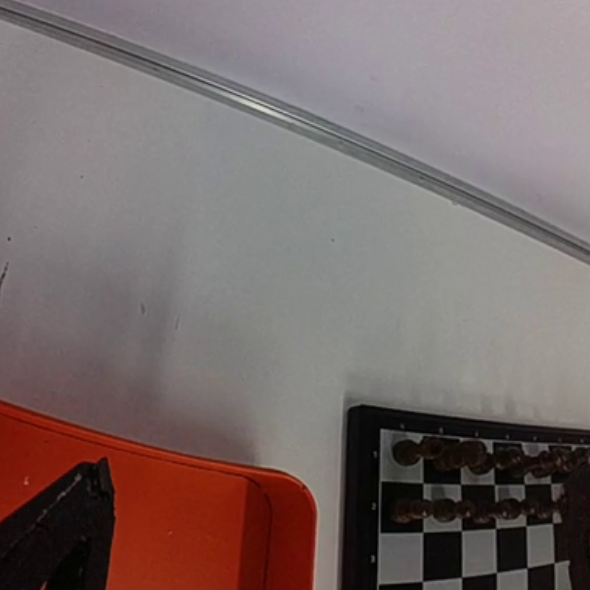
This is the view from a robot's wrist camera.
To line the gripper up with the orange tray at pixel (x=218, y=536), it needs to move 6.3cm left.
Taken left-right from the claw, the metal strip at pixel (x=76, y=34) is located 20.6cm left.
Relative to where the jaws point in the wrist view, the board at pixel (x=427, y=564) is 21.4cm down.
